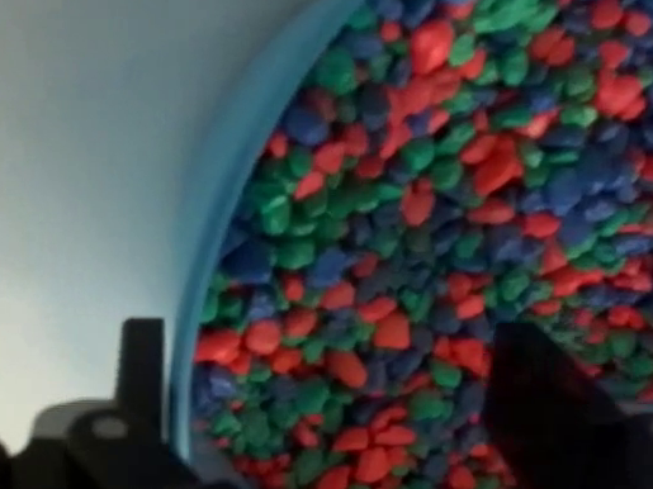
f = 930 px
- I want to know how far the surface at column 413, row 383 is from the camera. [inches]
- Approximately 7.9 in.
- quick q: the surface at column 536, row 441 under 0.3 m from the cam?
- Yes.
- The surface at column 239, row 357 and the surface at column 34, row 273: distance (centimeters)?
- Approximately 4.8 cm.
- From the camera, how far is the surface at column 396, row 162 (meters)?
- Approximately 0.179 m.
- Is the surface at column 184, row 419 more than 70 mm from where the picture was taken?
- Yes.
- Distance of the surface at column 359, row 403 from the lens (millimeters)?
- Approximately 201 mm.
